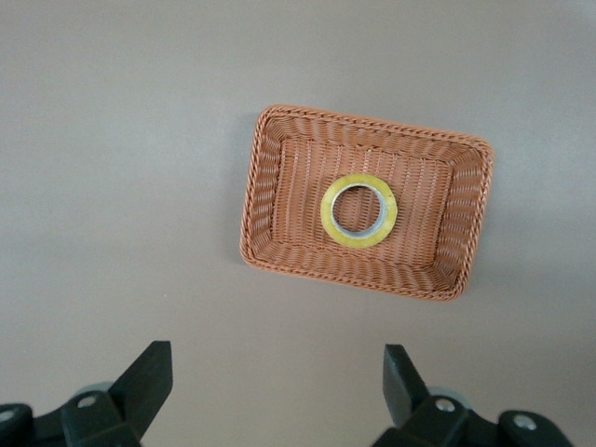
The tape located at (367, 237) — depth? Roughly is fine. ~542 mm
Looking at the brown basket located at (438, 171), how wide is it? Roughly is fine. ~243 mm
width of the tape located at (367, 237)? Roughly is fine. ~113 mm
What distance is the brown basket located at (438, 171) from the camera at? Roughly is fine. ~565 mm
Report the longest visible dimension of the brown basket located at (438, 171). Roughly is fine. ~340 mm
